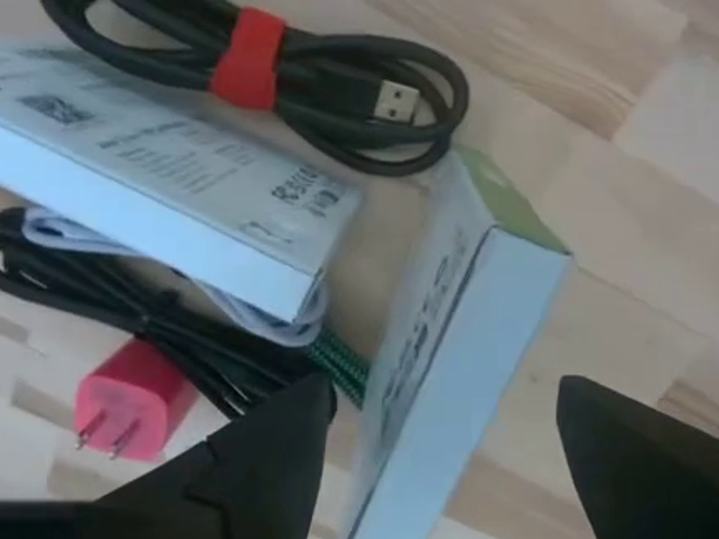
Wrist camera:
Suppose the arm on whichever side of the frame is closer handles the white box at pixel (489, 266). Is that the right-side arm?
yes
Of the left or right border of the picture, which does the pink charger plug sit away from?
right
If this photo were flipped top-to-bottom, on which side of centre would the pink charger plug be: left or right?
left
